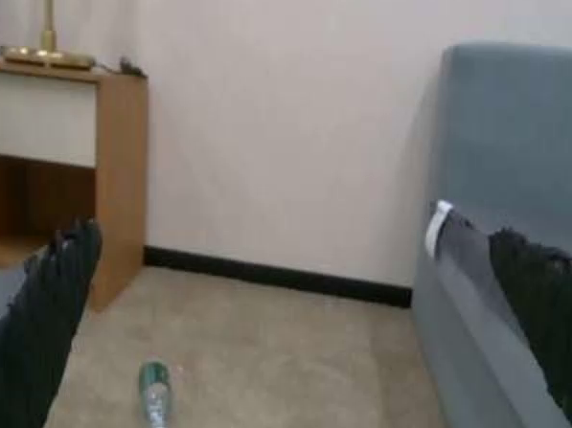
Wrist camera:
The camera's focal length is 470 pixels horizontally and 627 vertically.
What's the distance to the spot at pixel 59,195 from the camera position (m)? 1.410 m.
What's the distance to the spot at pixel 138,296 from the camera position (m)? 1.243 m.
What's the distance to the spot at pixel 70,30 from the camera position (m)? 1.381 m.
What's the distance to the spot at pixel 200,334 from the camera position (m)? 1.104 m.
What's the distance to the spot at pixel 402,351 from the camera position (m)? 1.164 m.
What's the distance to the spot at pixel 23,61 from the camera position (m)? 1.081 m.
